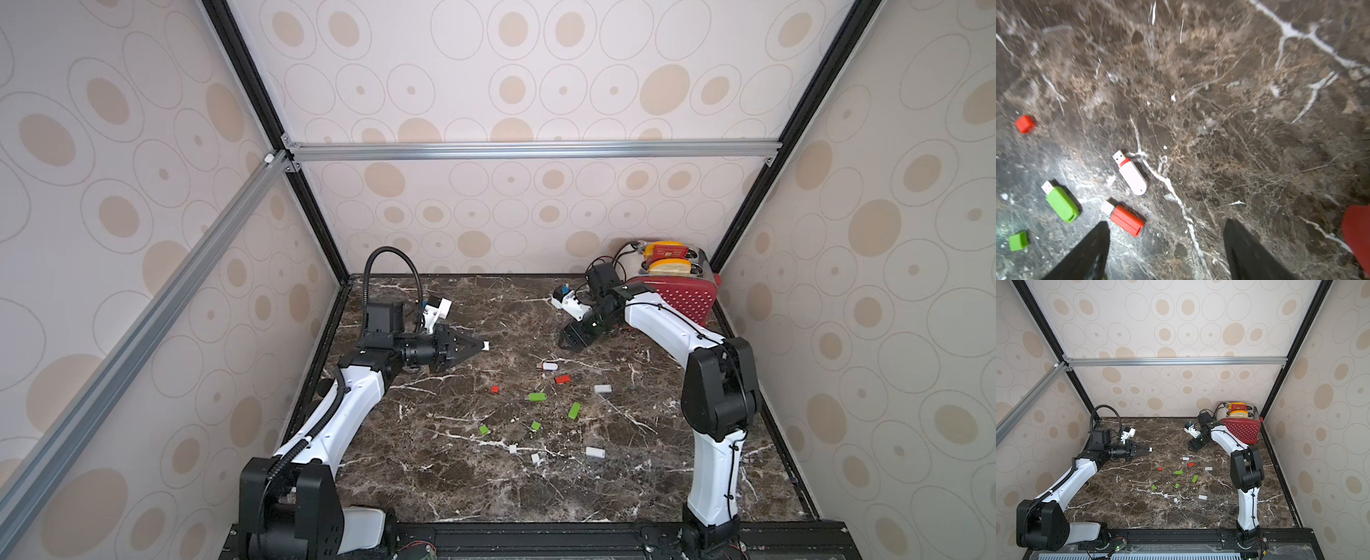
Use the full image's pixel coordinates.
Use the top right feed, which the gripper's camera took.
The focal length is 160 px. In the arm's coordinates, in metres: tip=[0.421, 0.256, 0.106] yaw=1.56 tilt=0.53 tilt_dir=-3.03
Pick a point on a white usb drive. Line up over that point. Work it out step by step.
White usb drive: at (1132, 173)
Going straight down, the gripper lands at: (1174, 190)
Error right in the image ~ -0.049 m
Error up in the image ~ 0.018 m
Image right, in the arm's axes = (cos(yaw), sin(yaw)) = (cos(1.56), sin(1.56)) = (0.011, 1.000)
Image up, in the arm's axes = (-sin(yaw), cos(yaw)) = (-1.000, 0.011)
Move = error right * image right + error up * image up = -0.049 * (0.011, 1.000) + 0.018 * (-1.000, 0.011) = (-0.019, -0.049) m
Goal = tip + move = (0.421, 0.256) + (-0.019, -0.049) = (0.402, 0.207) m
Distance to move = sqrt((-0.019)**2 + (-0.049)**2) = 0.053 m
Lined up to begin with (within 0.02 m)? 0.053 >= 0.02, so no
